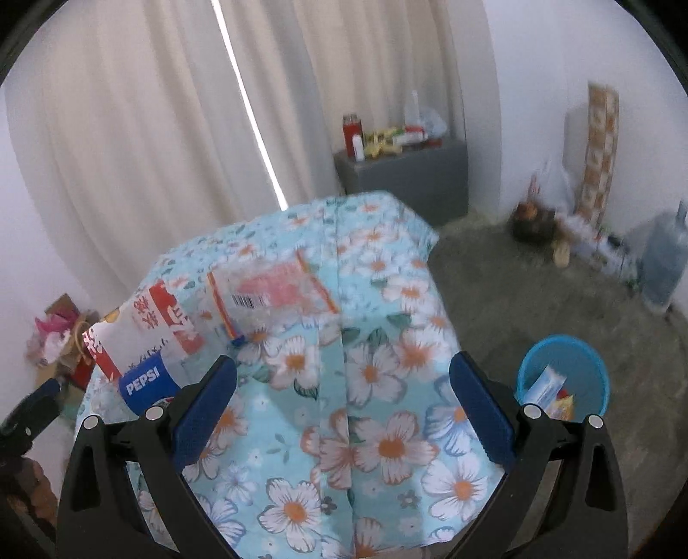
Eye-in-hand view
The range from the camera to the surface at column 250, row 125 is 95 cm.
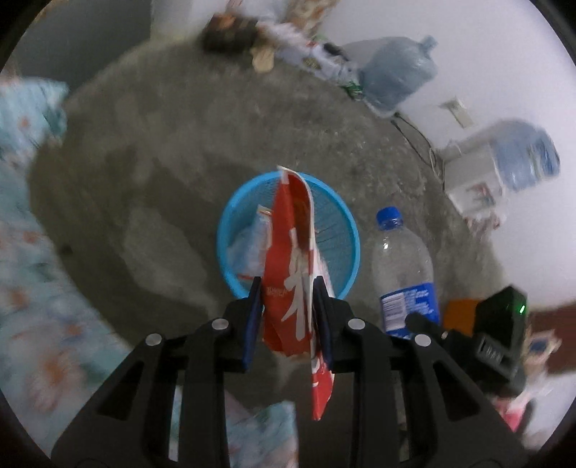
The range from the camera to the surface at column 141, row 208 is 48 cm.
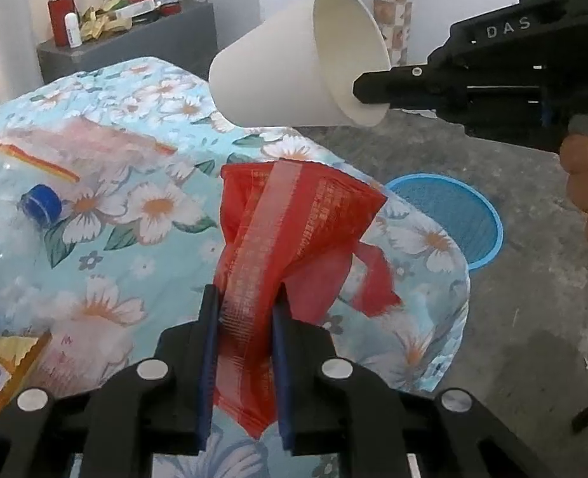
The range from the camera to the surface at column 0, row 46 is 85 cm.
